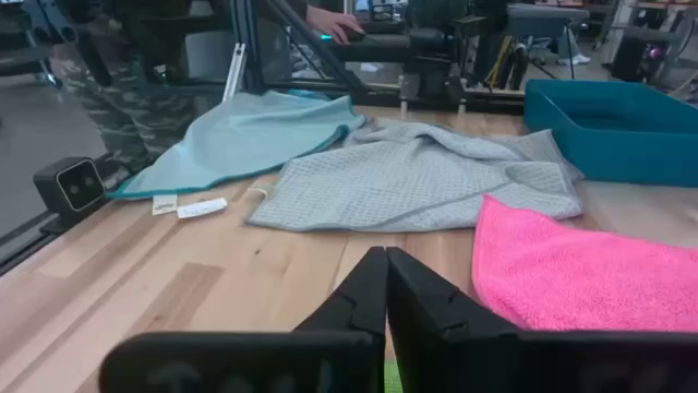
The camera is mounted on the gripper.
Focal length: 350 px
I want to know how far the point at column 1, row 110 is from the camera. Use m. A rough figure will do. Number only. 2.99
I want to know how far the point at column 654, row 181 is from the camera. Use m. A rough figure will do. Number only. 0.43
I want to know how far the point at column 81, row 374 is from the camera. Use m. A rough figure will do. Number only. 0.22
I want to know how far the point at column 293, row 93 is from the camera. Use m. A rough figure will do. Number only. 0.71
I want to know how far the point at column 621, row 61 is from the camera. Use m. A rough figure will do. Number only. 3.45
